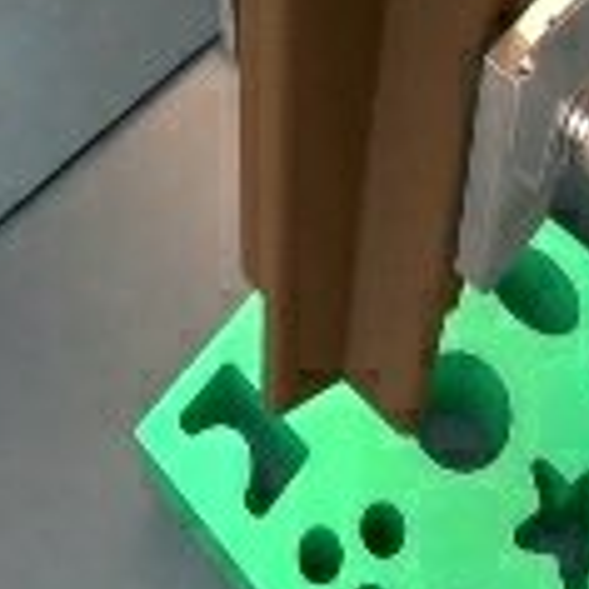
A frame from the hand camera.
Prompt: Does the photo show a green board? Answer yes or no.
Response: yes

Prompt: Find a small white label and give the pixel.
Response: This image doesn't seem to have a small white label in it.

